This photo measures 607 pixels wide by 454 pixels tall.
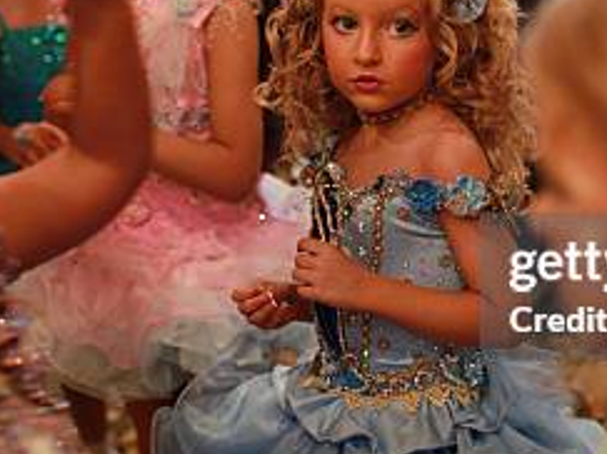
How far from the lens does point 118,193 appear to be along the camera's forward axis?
85 centimetres

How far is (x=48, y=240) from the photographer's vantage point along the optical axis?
0.87 m

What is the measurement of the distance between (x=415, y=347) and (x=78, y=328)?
413 millimetres

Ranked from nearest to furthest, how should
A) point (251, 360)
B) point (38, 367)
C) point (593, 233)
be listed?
point (593, 233)
point (38, 367)
point (251, 360)

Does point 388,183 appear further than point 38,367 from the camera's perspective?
Yes

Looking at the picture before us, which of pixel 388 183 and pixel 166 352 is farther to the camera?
pixel 166 352

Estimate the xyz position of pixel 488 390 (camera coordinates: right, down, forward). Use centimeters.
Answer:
(16, 14, 120)

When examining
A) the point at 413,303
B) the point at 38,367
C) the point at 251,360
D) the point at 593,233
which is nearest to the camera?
the point at 593,233

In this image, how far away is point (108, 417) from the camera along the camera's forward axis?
1594mm

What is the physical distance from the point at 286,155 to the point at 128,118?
1.59ft

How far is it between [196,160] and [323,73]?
0.67ft

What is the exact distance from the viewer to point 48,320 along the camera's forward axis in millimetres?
1450

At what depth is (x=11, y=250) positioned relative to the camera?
858 mm

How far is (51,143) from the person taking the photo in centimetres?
103

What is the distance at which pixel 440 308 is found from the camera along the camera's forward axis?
114cm

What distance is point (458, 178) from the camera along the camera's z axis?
1135 millimetres

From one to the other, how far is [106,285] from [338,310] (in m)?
0.34

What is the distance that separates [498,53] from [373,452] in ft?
1.13

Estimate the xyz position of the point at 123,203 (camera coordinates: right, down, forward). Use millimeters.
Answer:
(-109, -15, 867)

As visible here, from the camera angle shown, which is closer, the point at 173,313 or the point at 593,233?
the point at 593,233

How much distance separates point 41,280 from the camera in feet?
4.77

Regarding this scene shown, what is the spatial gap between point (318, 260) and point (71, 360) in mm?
393

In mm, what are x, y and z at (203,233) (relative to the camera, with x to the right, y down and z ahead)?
(-103, 6, 1472)
